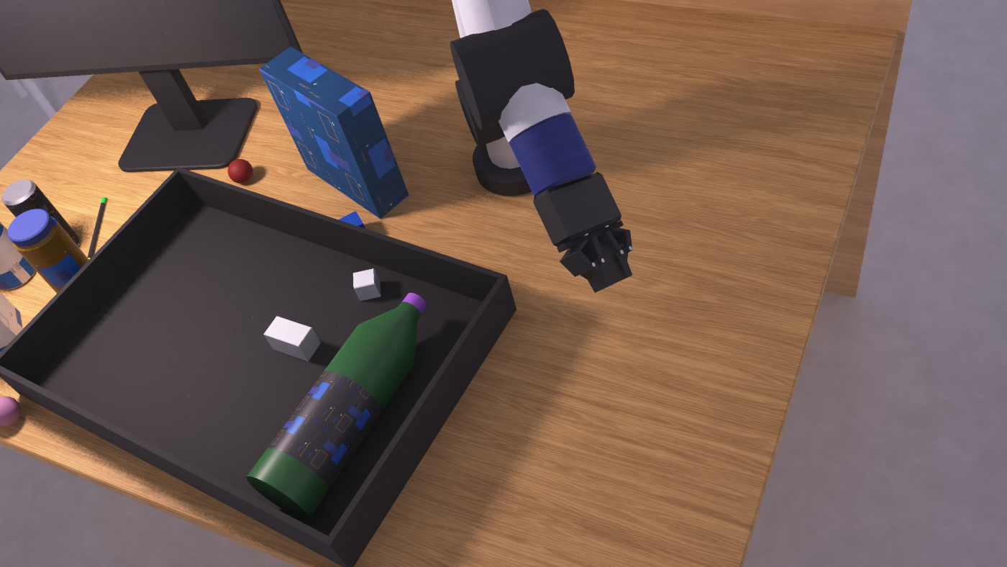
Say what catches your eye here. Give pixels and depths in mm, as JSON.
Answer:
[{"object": "box", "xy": [292, 338], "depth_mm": 1238}]

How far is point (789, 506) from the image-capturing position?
5.689ft

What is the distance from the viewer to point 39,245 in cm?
130.5

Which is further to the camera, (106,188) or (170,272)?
(106,188)

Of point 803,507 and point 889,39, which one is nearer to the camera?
point 889,39

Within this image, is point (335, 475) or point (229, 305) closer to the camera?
point (335, 475)

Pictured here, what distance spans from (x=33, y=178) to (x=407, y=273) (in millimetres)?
771

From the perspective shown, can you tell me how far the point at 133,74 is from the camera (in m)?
1.765

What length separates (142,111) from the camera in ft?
5.530

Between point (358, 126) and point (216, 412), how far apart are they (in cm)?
43.3

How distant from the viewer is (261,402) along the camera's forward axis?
1.230m

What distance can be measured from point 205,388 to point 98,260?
0.913ft

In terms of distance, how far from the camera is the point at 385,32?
5.584 ft

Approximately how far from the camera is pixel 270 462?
3.499 ft

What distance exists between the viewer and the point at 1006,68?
2325mm

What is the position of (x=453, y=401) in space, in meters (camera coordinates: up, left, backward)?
(-0.149, 0.063, -1.166)

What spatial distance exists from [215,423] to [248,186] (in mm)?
446

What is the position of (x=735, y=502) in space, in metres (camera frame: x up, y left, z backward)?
(-0.244, -0.258, -1.030)
